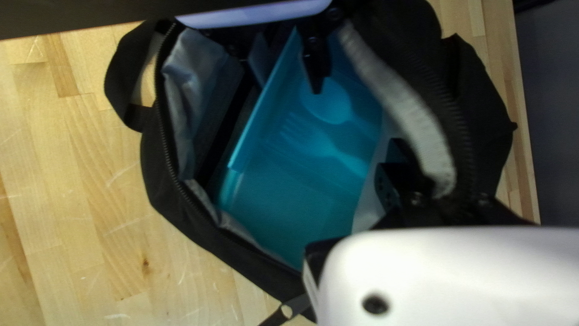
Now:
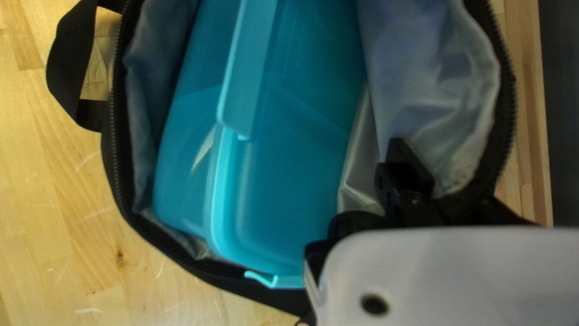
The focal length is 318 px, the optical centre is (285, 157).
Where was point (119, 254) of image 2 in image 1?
[145, 263]
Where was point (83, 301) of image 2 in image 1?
[113, 307]
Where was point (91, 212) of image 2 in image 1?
[120, 224]
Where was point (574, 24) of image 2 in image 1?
[550, 42]
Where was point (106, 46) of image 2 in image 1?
hidden
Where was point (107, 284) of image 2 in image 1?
[134, 291]
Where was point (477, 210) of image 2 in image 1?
on the gripper
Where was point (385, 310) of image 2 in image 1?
on the gripper
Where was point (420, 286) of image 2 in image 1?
on the gripper
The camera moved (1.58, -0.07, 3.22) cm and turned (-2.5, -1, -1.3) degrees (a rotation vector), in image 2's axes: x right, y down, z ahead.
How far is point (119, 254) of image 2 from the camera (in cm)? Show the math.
Same point in image 1: (145, 263)
Lens distortion: small
Corrected for the turn = (145, 263) rotated by (2.5, 1, 1.3) degrees = (151, 244)
Parallax in x = 151 − 119 = 32 px
Pixels from centre = 151 − 285 = -134 px
Depth = (focal length × move right − pixels from centre × move ahead) / parallax = (318 × 1.58 − (-134) × 3.22) / 32 = (502.44 − (-431.48)) / 32 = 933.92 / 32 = 29.2 cm
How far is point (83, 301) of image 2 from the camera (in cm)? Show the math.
Same point in image 1: (113, 307)
Lens distortion: small
Corrected for the turn = (113, 307) rotated by (2.5, 1, 1.3) degrees = (120, 285)
Parallax in x = 120 − 83 = 37 px
Pixels from centre = 120 − 285 = -165 px
Depth = (focal length × move right − pixels from centre × move ahead) / parallax = (318 × 1.58 − (-165) × 3.22) / 37 = (502.44 − (-531.3)) / 37 = 1033.74 / 37 = 27.9 cm
